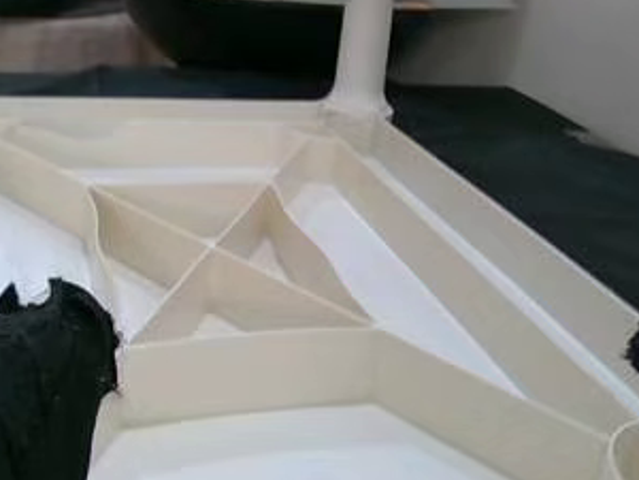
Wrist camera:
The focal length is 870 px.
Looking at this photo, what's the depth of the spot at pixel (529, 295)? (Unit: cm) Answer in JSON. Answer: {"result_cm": 43.7}
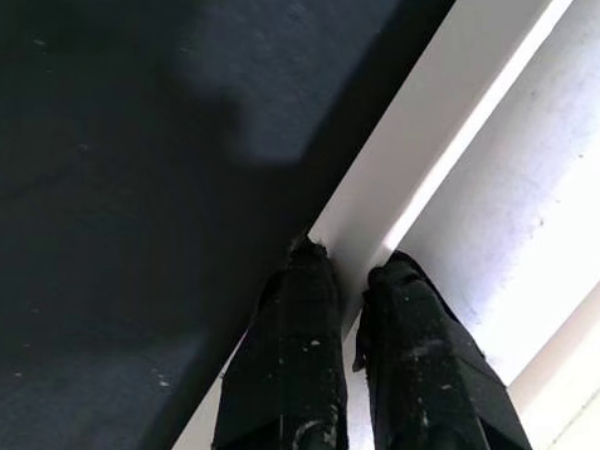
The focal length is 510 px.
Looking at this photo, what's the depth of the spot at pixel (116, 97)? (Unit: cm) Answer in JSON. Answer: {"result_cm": 11.3}
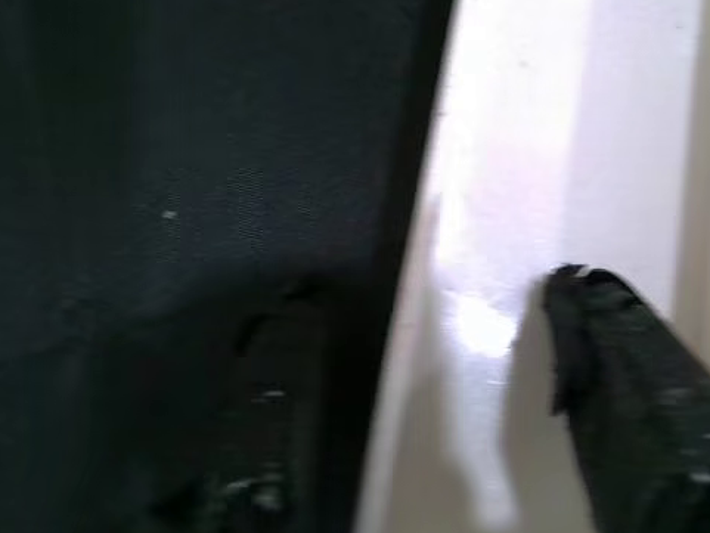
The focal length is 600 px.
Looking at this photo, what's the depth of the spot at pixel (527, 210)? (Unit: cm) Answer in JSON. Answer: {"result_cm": 11.2}
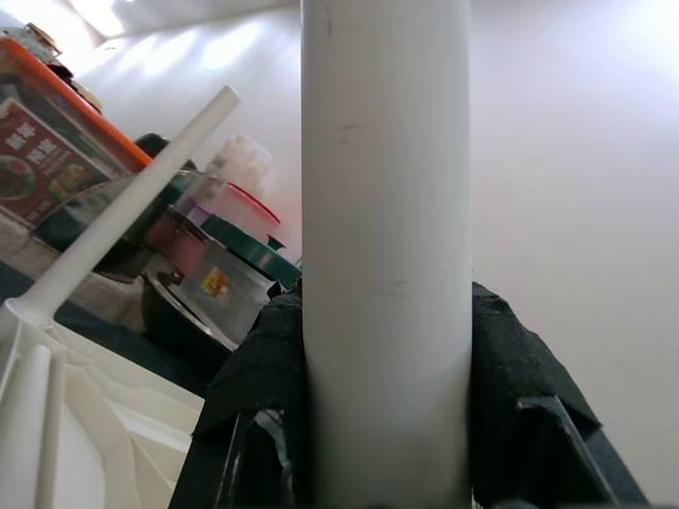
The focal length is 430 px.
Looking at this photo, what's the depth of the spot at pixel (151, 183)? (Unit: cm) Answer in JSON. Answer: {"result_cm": 53.1}
